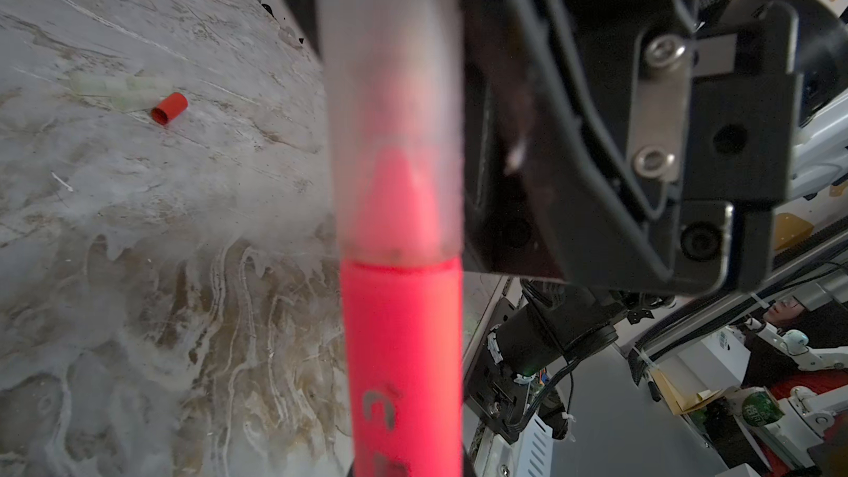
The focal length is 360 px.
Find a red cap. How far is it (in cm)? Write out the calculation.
Position in the image: (169, 108)
Edge pixels: (155, 120), (184, 96)
Apparent size = √((184 - 155)² + (120 - 96)²) = 38 px
Physical size ≈ 3.6 cm
Distance = focal length · physical size / apparent size = 360 · 3.6 / 38 = 34.1 cm
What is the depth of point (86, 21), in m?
0.360
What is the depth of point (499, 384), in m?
0.370
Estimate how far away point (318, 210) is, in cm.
39.5
